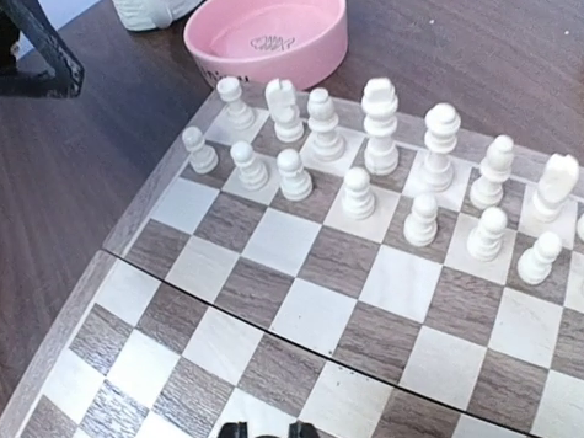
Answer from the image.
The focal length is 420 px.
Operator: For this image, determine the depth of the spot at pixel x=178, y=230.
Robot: Estimated at 217 millimetres.
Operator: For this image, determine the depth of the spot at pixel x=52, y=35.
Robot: Estimated at 146 millimetres.
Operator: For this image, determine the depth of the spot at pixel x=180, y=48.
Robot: Estimated at 355 millimetres.
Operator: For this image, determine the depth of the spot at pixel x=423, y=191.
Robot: Estimated at 203 millimetres.
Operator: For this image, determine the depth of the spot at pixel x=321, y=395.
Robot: Estimated at 161 millimetres.
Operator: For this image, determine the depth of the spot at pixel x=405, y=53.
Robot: Estimated at 295 millimetres.
